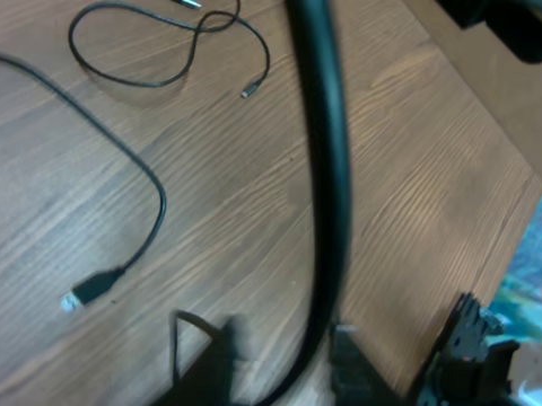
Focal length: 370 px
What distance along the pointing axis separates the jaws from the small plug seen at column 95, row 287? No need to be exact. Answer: The gripper's remaining advance to be level with the small plug seen at column 95, row 287 is 24 centimeters.
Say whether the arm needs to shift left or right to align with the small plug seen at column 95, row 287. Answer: Aligning the TCP with the small plug seen at column 95, row 287 requires a shift to the left.
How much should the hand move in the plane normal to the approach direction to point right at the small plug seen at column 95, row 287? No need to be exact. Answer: To line the gripper up with the small plug seen at column 95, row 287 in its own frame, it should move 20 centimeters left and 18 centimeters down.
